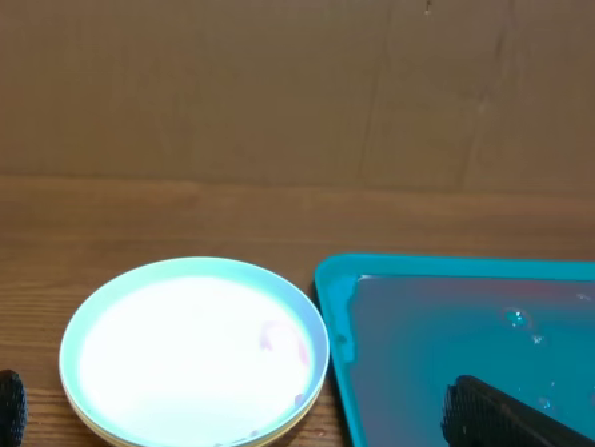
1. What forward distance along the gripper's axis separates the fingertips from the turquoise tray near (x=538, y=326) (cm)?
22.6 centimeters.
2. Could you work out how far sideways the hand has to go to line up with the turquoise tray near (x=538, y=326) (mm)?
Right: 256 millimeters.
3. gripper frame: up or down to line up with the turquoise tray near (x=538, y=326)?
Down.
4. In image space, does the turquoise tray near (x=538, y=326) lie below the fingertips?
No.
